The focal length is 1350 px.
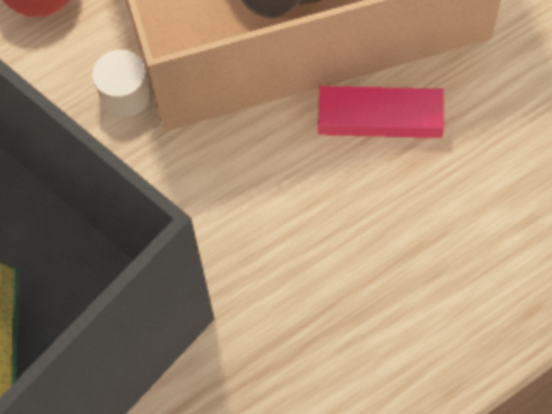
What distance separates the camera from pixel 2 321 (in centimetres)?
103.3

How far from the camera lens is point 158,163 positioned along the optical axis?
3.759 ft

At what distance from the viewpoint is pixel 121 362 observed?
969 mm

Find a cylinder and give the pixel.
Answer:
(121, 83)

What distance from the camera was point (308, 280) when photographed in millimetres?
1102

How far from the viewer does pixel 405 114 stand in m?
1.132

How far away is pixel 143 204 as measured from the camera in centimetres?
92.2

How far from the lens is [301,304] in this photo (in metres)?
1.095
